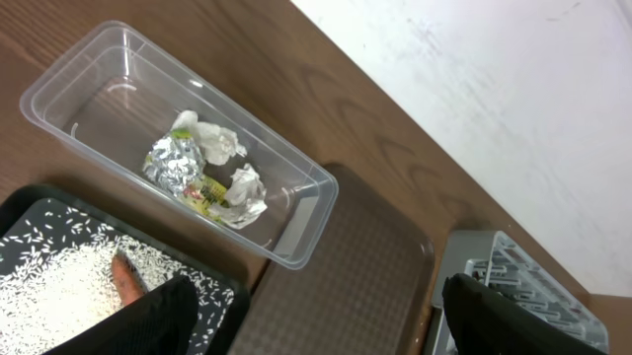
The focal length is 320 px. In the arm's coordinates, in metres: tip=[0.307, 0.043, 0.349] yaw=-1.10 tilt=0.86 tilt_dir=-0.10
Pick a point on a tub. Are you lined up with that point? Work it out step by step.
Tub: at (109, 108)
Spot straight below the gripper: (159, 261)
Offset right in the image ~ -0.077 m
Offset up in the image ~ 0.181 m
Image right, in the arm's axes = (cos(yaw), sin(yaw)) = (cos(-1.10), sin(-1.10)) = (0.454, -0.891)
Image up, in the arm's axes = (-sin(yaw), cos(yaw)) = (0.891, 0.454)
Move = offset right * image right + offset up * image up = -0.077 * (0.454, -0.891) + 0.181 * (0.891, 0.454) = (0.126, 0.151) m
New position = tip + move = (0.307, 0.043) + (0.126, 0.151) = (0.433, 0.194) m
Distance to move = sqrt(0.126**2 + 0.151**2) = 0.197 m
Lined up (within 0.02 m)? 0.197 >= 0.02, so no
